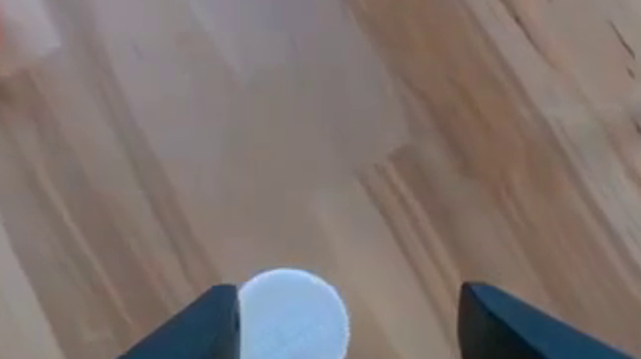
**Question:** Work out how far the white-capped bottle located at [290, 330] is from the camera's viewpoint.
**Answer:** I'd say 13.0 centimetres.

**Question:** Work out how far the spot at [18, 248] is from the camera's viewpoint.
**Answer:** I'd say 19.7 centimetres.

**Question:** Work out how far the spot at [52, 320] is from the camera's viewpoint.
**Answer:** I'd say 19.2 centimetres.

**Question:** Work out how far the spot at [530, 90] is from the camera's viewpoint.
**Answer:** I'd say 20.9 centimetres.

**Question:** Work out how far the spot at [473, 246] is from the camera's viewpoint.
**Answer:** I'd say 19.8 centimetres.

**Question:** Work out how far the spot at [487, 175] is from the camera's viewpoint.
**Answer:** I'd say 20.3 centimetres.

